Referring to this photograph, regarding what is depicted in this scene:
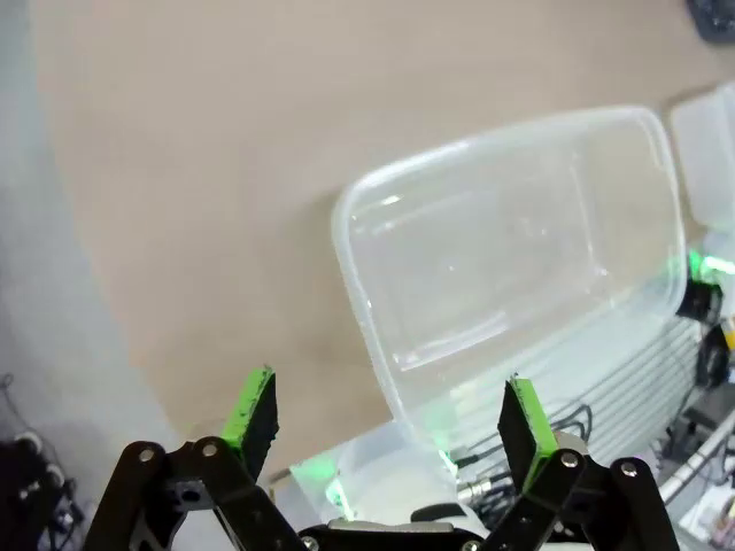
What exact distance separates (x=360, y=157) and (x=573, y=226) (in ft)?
0.799

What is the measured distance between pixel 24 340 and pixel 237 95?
1.359 meters

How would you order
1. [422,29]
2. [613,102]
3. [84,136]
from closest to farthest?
1. [84,136]
2. [422,29]
3. [613,102]

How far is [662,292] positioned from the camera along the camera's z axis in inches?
14.81

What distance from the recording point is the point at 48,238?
1.055 meters

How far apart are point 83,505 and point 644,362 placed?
1882 mm

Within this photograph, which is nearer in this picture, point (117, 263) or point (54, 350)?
point (117, 263)

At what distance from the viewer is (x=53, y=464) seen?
3.673 ft

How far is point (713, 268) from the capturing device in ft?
2.084

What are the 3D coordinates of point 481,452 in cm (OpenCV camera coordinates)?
(17.2, 25.8, 57.7)

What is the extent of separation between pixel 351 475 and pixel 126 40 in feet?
1.779

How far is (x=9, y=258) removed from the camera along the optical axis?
1.021 meters

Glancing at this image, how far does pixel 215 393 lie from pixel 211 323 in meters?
0.065

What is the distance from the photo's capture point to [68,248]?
1.081 metres

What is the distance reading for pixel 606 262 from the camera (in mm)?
432

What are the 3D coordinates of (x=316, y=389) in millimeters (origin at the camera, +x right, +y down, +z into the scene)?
(-47, 99, 370)

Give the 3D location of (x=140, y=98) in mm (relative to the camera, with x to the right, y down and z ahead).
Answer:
(-191, -155, 291)

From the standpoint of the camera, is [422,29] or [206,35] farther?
[422,29]

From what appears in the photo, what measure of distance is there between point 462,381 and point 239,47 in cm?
37.8

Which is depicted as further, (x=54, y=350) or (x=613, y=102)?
(x=54, y=350)

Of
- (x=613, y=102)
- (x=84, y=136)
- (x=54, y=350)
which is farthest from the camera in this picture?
(x=54, y=350)

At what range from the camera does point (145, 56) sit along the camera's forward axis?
0.935ft

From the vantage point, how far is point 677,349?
0.708 metres
